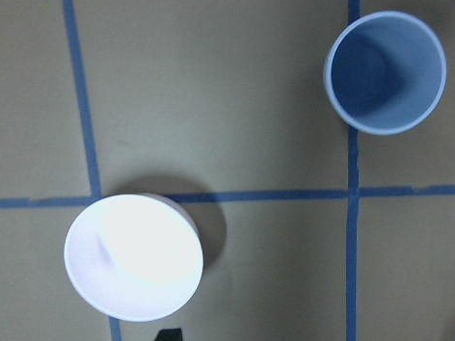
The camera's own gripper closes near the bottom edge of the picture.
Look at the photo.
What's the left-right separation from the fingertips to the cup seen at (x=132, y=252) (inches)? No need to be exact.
To line the gripper up with the cup seen at (x=132, y=252), it needs to move 7 in left.
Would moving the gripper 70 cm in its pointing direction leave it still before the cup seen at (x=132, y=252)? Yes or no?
No.
